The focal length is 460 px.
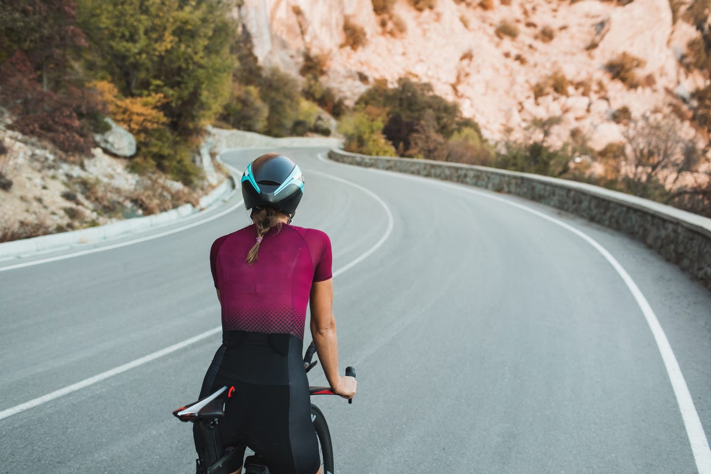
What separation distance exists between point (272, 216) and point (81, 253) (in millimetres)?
8076

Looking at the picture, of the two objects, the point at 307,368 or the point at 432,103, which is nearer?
the point at 307,368

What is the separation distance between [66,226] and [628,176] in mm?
26602

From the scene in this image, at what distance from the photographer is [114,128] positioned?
14.3 metres

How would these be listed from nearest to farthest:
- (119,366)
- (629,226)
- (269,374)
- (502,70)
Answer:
(269,374) < (119,366) < (629,226) < (502,70)

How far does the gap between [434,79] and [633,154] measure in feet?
165

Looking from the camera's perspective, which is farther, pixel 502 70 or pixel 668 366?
pixel 502 70

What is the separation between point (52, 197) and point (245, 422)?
11.3 meters

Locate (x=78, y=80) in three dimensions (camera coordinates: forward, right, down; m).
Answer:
(14.96, -8.94, -5.04)

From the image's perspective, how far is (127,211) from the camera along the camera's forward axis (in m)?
11.9

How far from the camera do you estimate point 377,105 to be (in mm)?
51375

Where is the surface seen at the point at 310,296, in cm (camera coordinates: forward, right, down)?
(201, -20, 26)

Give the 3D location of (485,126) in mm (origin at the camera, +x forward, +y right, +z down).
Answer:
(69625, 19544, -16606)

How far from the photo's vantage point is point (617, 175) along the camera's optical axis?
26609 millimetres

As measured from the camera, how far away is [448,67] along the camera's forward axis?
75500 mm

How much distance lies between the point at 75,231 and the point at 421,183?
50.9 feet

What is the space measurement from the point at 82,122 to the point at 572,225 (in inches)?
558

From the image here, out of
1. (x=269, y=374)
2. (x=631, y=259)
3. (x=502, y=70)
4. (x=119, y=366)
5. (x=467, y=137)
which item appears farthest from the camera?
(x=502, y=70)

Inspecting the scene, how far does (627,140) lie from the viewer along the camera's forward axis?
27625 millimetres

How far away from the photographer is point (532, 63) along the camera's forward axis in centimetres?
7888

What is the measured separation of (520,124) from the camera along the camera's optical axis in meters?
71.3

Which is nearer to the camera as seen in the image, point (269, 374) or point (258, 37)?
point (269, 374)

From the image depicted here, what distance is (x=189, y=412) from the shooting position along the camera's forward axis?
1587 millimetres
